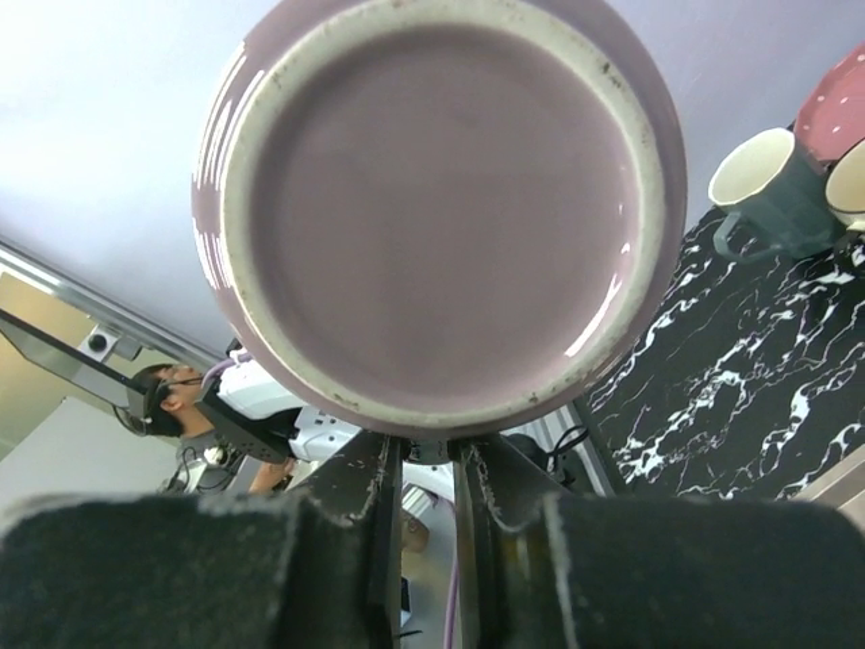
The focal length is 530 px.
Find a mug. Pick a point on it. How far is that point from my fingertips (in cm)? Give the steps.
Where the fingertips would meet: pixel (431, 399), depth ≈ 14.9 cm
Mug: pixel (767, 185), depth ≈ 45.3 cm
Forward = object depth − fingertip depth = 45.3 − 14.9 = 30.4 cm
Right of the fingertips ≈ 28.6 cm
Down from the fingertips ≈ -14.4 cm
Distance = √(forward² + right² + down²) = √(30.4² + 28.6² + (-14.4)²) = 44.2 cm
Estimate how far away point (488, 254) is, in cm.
8.7
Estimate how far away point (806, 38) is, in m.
0.635
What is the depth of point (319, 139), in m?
0.078
